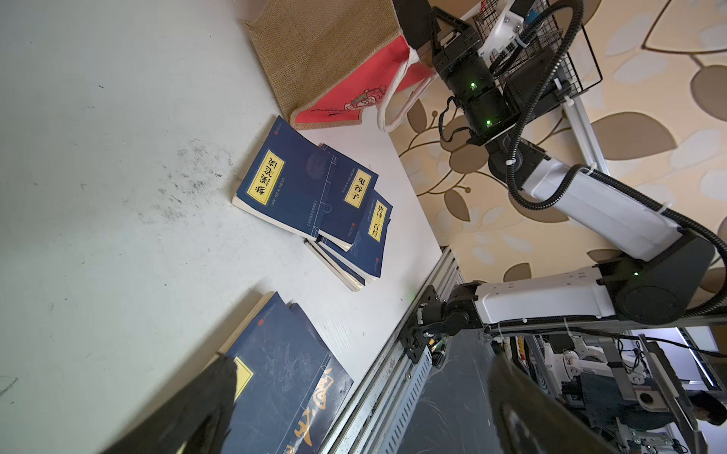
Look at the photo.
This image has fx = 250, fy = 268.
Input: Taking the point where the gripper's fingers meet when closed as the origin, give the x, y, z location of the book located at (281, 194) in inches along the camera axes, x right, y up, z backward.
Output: (-4.9, 3.7, -11.5)
